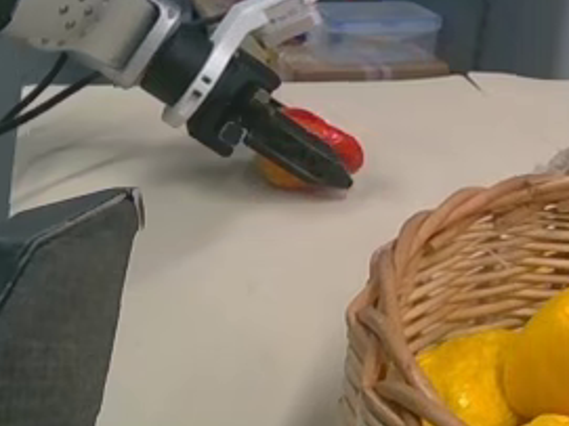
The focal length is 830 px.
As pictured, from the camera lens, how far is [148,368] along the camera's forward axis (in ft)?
1.16

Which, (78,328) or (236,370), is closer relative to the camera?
(78,328)

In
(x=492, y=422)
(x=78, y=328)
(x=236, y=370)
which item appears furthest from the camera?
(x=236, y=370)

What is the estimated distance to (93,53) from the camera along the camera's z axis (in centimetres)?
45.5

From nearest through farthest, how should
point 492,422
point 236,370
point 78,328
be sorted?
point 78,328 → point 492,422 → point 236,370

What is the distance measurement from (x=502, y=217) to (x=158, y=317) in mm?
171

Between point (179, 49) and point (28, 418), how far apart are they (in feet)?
1.35

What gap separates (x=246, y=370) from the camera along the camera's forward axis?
354 millimetres

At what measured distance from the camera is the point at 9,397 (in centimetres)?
6.8

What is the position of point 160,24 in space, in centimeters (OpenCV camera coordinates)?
(-6.8, -10.5, 46.7)

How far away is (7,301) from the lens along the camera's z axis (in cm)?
6.9

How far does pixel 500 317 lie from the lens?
31.3 cm

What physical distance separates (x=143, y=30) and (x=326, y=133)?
0.390 ft

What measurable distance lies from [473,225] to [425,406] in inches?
4.90

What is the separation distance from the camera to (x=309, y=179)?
48.7 centimetres

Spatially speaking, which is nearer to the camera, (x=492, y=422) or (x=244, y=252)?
(x=492, y=422)

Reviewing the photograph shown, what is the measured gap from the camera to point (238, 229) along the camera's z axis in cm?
47.2

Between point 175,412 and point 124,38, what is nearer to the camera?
point 175,412

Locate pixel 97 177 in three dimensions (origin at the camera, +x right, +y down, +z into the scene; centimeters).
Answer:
(-11.3, -2.3, 52.4)

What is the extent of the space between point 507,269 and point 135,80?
10.02 inches

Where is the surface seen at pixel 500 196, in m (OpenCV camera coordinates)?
(0.077, -0.006, 0.289)

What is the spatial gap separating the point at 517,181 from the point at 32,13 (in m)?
0.26

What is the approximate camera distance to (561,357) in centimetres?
25.1
